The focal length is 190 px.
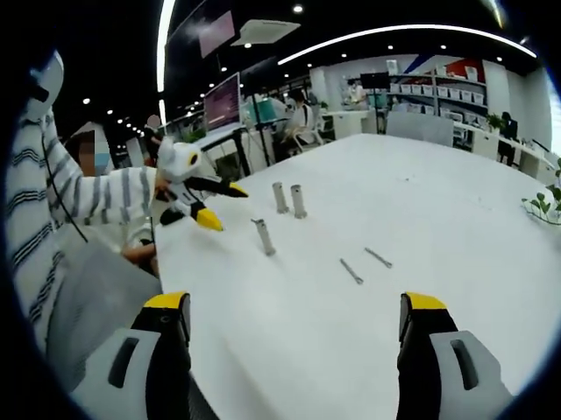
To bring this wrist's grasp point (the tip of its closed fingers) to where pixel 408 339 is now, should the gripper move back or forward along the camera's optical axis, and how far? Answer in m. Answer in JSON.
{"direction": "back", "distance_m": 0.068}

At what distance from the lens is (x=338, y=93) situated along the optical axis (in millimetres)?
4702

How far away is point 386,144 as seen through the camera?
744 millimetres

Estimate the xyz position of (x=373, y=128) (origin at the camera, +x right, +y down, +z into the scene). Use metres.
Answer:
(1.790, -1.819, 3.346)

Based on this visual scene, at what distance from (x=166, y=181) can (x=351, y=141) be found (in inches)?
33.95

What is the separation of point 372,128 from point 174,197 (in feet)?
13.300

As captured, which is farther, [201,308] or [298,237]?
[298,237]

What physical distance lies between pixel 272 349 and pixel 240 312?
68mm

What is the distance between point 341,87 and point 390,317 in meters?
6.125

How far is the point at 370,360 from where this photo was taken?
0.129 m

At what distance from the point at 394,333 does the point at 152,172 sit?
0.465m

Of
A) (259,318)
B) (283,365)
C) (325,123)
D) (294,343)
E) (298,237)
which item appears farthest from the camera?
(325,123)

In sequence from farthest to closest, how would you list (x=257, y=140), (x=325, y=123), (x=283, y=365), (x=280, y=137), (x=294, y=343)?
(x=325, y=123)
(x=280, y=137)
(x=257, y=140)
(x=294, y=343)
(x=283, y=365)

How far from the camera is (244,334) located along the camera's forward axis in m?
0.182

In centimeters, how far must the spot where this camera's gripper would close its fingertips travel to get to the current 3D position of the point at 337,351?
9.3

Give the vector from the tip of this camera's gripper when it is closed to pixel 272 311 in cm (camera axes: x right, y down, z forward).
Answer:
(-2.5, 5.8, 8.1)

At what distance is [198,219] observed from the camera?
0.278 meters

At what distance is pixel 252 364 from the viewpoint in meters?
0.148

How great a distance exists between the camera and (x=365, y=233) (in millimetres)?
293

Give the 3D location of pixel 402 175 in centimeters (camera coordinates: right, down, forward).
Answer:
(32.2, -10.9, 44.9)

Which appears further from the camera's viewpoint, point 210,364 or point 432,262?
point 432,262

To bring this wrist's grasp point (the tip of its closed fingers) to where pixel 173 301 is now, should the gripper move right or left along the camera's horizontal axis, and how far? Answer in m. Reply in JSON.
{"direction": "left", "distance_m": 0.071}

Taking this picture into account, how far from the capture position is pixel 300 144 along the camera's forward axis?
227.8 cm

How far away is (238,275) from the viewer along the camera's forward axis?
0.879 ft

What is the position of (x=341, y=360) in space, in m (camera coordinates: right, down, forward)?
(0.052, 0.146, 0.138)

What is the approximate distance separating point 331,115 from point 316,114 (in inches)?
48.88
